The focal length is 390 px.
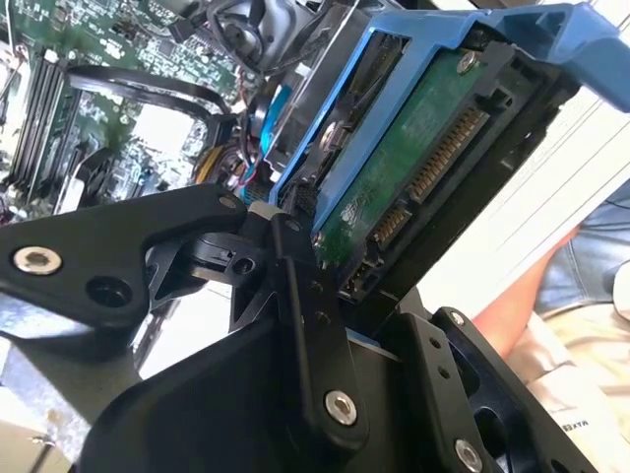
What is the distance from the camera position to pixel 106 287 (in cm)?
6.7

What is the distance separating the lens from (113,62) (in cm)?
33.9

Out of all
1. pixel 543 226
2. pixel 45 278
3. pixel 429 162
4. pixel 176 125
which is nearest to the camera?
pixel 45 278

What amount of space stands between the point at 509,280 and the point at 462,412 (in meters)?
0.47

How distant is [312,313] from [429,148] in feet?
0.16

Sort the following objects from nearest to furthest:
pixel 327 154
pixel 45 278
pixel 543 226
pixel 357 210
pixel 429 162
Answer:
1. pixel 45 278
2. pixel 429 162
3. pixel 357 210
4. pixel 327 154
5. pixel 543 226

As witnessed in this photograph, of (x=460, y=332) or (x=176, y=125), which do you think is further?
(x=176, y=125)

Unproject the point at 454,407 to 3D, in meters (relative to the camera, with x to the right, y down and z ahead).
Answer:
(0.028, 0.035, 0.078)

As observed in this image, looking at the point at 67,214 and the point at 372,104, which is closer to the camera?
the point at 67,214

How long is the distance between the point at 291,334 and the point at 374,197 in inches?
1.94

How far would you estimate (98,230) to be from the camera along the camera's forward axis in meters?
0.07

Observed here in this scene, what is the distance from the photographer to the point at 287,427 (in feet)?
0.21

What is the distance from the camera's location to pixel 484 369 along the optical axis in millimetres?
102

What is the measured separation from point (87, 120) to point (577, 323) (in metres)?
0.75

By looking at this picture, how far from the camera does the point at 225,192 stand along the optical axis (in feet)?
0.36

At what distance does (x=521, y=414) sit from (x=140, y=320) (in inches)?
3.36

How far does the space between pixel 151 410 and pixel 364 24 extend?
21.4 centimetres

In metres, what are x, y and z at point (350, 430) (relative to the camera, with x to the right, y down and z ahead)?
(0.006, 0.031, 0.061)

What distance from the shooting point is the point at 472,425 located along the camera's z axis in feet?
0.25

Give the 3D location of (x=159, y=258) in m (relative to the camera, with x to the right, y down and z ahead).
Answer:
(-0.037, 0.006, 0.093)

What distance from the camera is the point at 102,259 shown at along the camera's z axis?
70 millimetres

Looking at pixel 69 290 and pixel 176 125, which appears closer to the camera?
pixel 69 290

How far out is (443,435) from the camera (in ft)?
0.23
